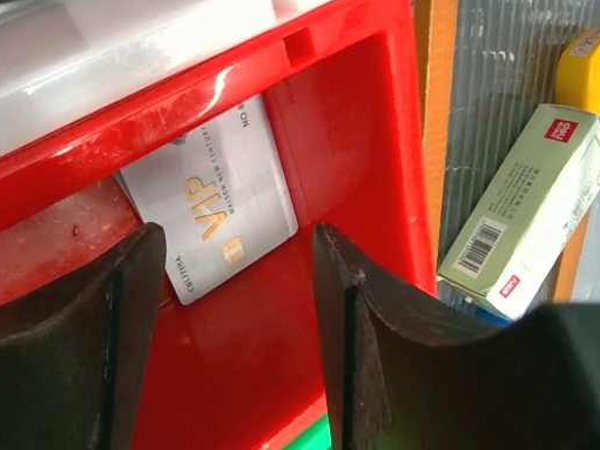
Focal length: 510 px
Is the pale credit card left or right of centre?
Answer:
left
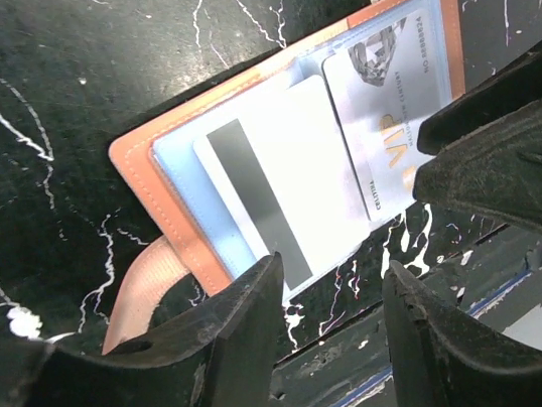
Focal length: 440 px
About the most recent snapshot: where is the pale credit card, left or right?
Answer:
right
